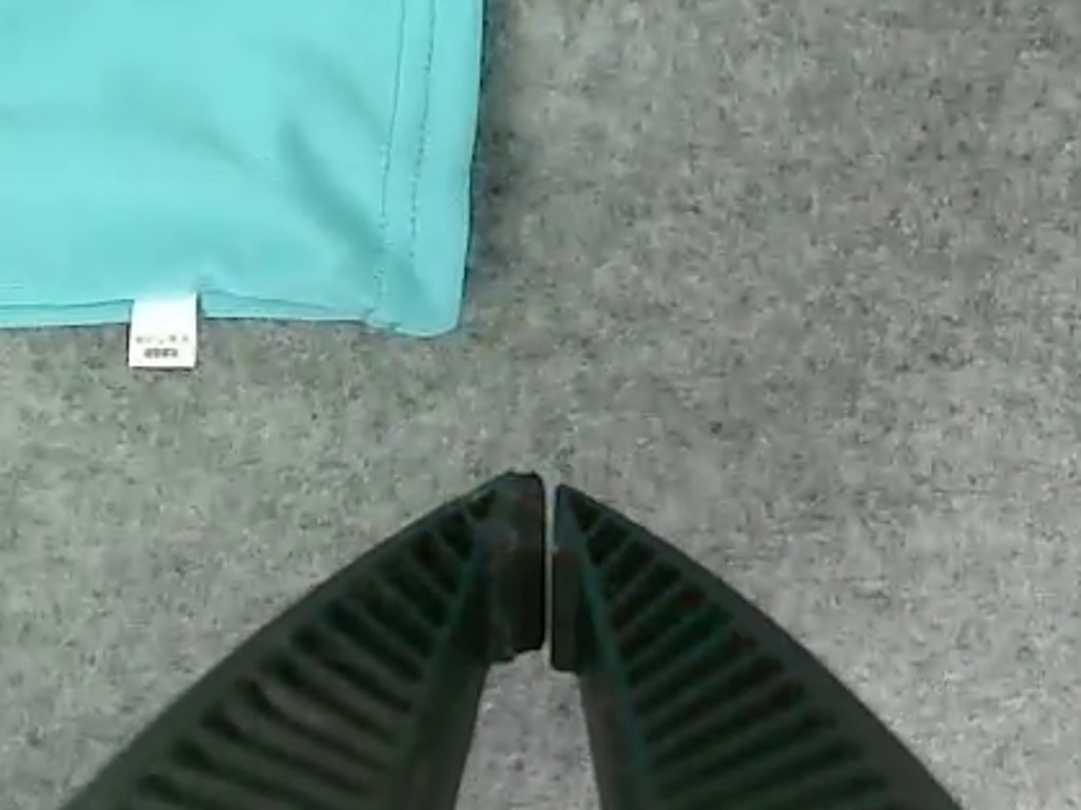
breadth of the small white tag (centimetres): 1.4
